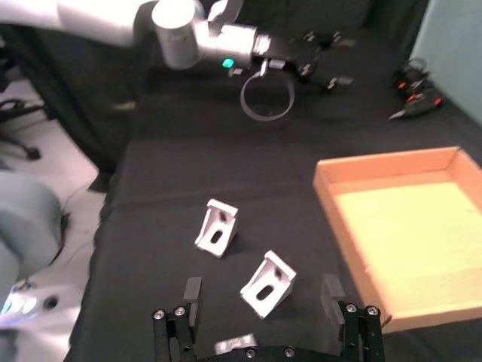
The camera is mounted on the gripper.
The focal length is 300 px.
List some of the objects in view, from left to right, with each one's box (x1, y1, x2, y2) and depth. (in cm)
silver metal bracket: [195, 199, 238, 258]; 34.8 cm
silver metal bracket: [215, 333, 257, 355]; 26.9 cm
silver metal bracket: [240, 250, 297, 319]; 30.3 cm
orange cardboard box: [314, 147, 482, 333]; 35.8 cm

